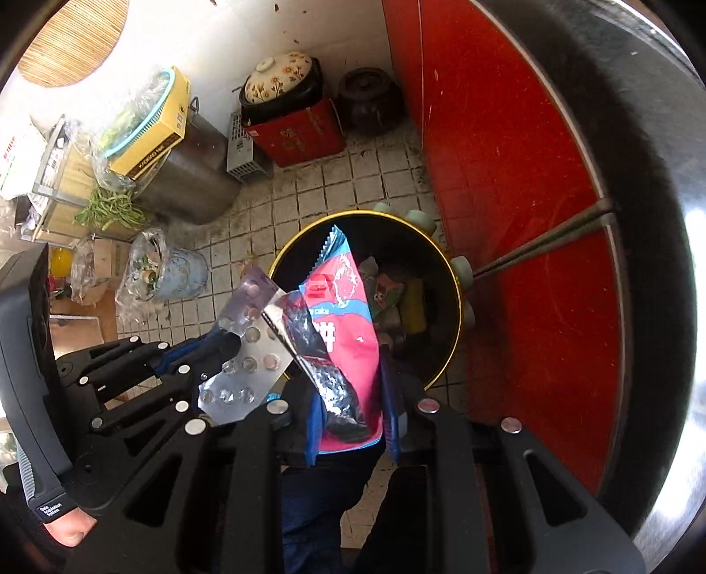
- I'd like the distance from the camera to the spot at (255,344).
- about 15.2 cm
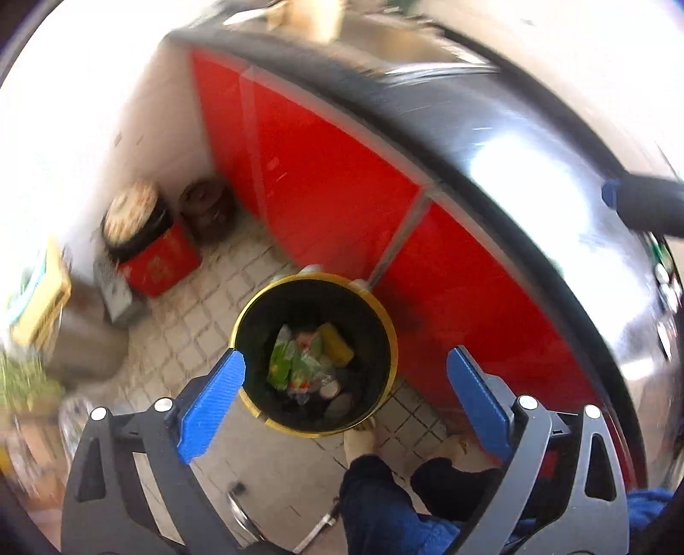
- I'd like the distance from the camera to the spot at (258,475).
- about 56.2 cm
